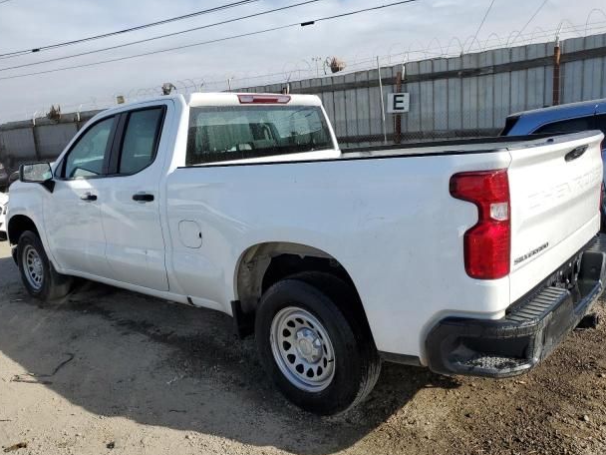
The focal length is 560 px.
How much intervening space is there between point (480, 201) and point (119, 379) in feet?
9.59

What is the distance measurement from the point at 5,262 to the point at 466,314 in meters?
7.63

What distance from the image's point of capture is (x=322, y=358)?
329cm

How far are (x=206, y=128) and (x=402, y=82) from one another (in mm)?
8911

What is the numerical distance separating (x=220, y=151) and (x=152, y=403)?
1907mm

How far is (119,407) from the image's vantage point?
3.64 meters

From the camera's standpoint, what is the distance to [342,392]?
311 centimetres

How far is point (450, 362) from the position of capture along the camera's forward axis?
2.62 meters

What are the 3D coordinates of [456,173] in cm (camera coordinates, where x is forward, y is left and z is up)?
(246, -68, 24)

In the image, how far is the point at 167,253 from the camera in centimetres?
403

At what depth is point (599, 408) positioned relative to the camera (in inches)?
125

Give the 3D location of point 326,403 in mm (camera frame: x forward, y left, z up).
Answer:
(3217, -135, -1017)

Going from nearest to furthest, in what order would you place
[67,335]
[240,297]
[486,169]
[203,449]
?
[486,169] < [203,449] < [240,297] < [67,335]

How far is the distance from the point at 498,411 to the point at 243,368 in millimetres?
1790

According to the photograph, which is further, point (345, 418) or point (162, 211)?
point (162, 211)

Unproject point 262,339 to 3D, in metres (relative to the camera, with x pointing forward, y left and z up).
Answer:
(3.49, 0.25, -0.70)

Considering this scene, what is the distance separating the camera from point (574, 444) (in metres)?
2.87

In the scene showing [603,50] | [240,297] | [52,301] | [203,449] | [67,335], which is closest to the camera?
[203,449]

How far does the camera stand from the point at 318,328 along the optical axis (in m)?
3.20

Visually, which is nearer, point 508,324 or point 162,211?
point 508,324

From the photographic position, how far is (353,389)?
3.08m

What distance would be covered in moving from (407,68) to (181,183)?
9496 millimetres

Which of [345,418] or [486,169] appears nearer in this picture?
[486,169]
